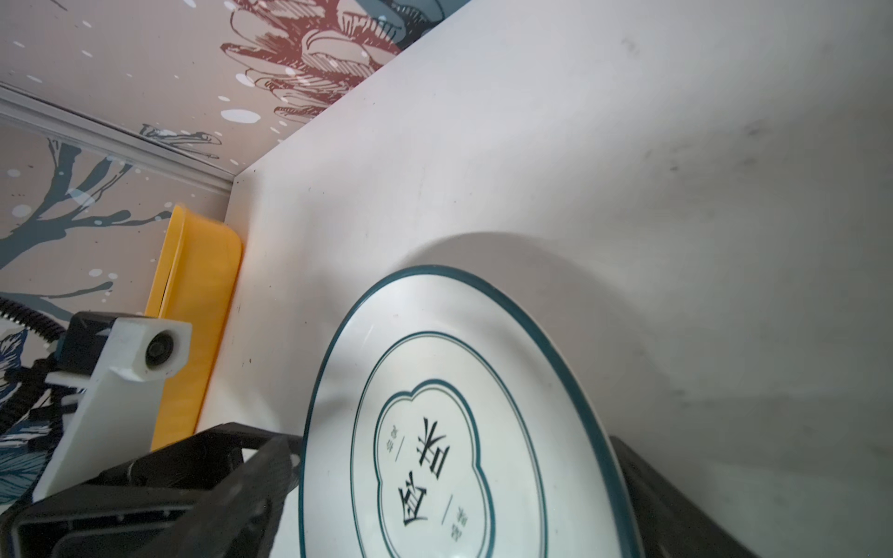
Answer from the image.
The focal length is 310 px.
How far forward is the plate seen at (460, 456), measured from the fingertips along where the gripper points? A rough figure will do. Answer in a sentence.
Ignoring sideways offset, the plate seen at (460, 456) is ahead of the fingertips along the tool axis by 2 centimetres.
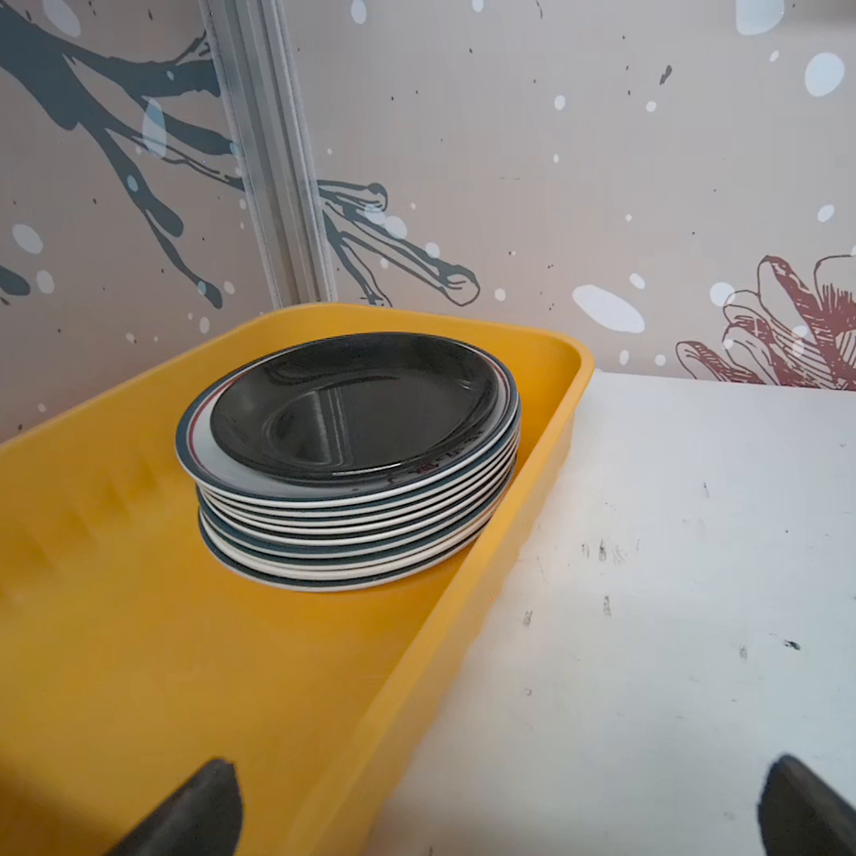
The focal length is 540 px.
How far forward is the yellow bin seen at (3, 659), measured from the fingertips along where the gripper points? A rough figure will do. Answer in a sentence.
Ignoring sideways offset, the yellow bin seen at (3, 659) is ahead of the fingertips along the tool axis by 13 centimetres.
